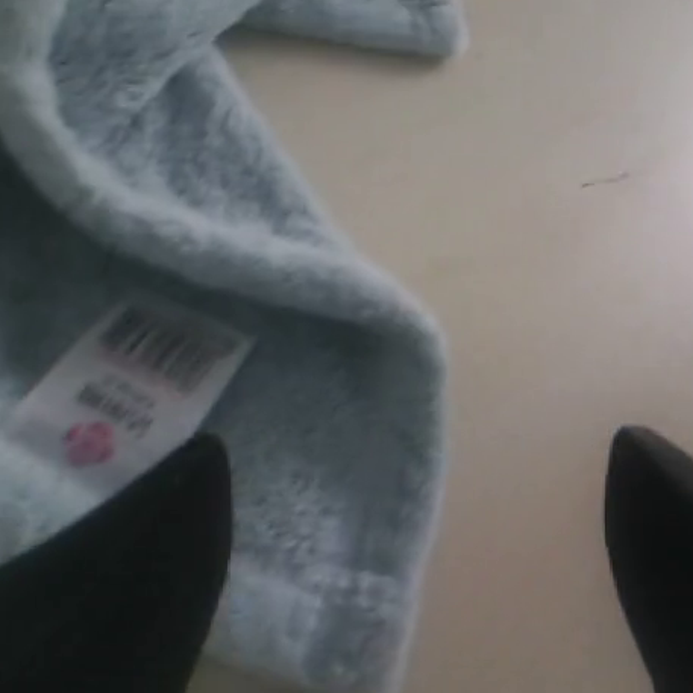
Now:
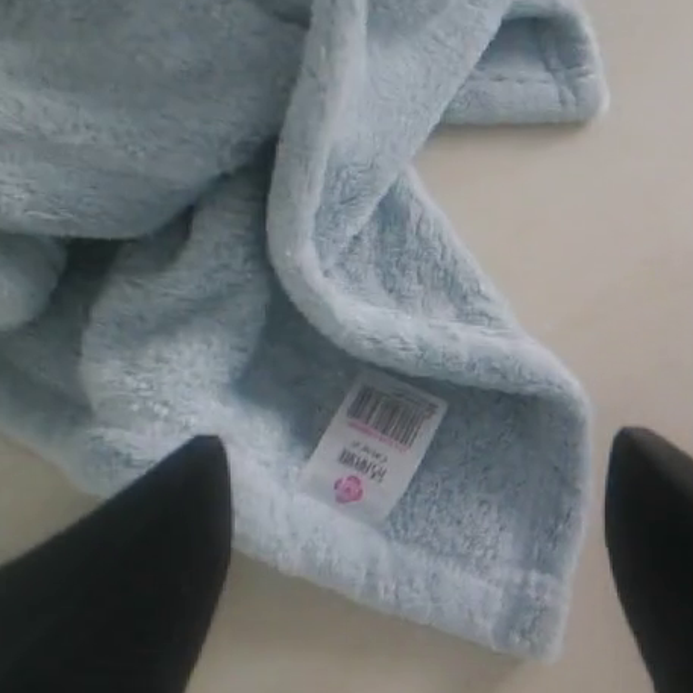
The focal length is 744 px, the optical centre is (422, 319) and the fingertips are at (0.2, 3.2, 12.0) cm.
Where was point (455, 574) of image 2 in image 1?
[253, 575]
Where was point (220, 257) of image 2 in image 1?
out of view
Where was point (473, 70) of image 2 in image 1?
out of view
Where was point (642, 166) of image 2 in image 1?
[503, 110]
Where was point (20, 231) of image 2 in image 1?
out of view
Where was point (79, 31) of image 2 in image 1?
out of view
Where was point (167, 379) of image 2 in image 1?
out of view
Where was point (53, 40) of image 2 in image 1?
out of view
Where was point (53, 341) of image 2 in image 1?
out of view
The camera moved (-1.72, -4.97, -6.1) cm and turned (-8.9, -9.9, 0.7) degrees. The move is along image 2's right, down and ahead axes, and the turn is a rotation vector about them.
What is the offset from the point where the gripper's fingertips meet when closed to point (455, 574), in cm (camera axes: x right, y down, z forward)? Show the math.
In image 1: (253, 575)
Lens distortion: small
Corrected for the turn = (253, 575) rotated by (8.9, 9.9, -0.7) degrees = (391, 448)
Parallax in y = 448 − 574 = -126 px
Pixels from centre = 448 − 319 = 129 px
Depth = (focal length × move down − pixels from centre × move ahead) ÷ parallax = (744 × (-4.97) − 129 × (-6.1)) ÷ (-126) = (-3697.68 − (-786.9)) ÷ (-126) = -2910.78 ÷ (-126) = 23.1 cm
Right of the camera = (x − centre x) × depth ÷ focal length = (455 − 422) × 23.1 ÷ 744 = 1.0 cm
Down from the camera = (y − centre y) × depth ÷ focal length = (574 − 319) × 23.1 ÷ 744 = 7.9 cm
Offset = (right, down, depth) − fingertips = (1.0, 7.9, 23.1) − (0.2, 3.2, 12.0) = (0.8, 4.7, 11.1) cm
Between the fingers? no
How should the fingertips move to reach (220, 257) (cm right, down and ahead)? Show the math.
In image 1: out of view, so can't triangulate
Depth by eye ≈ 21.1 cm
Right of the camera = (x − centre x) × depth ÷ focal length = (220 − 422) × 21.1 ÷ 744 = -5.7 cm
Down from the camera = (y − centre y) × depth ÷ focal length = (257 − 319) × 21.1 ÷ 744 = -1.8 cm
Offset = (right, down, depth) − fingertips = (-5.7, -1.8, 21.1) − (0.2, 3.2, 12.0) = (-5.9, -5.0, 9.1) cm
Between the fingers? no
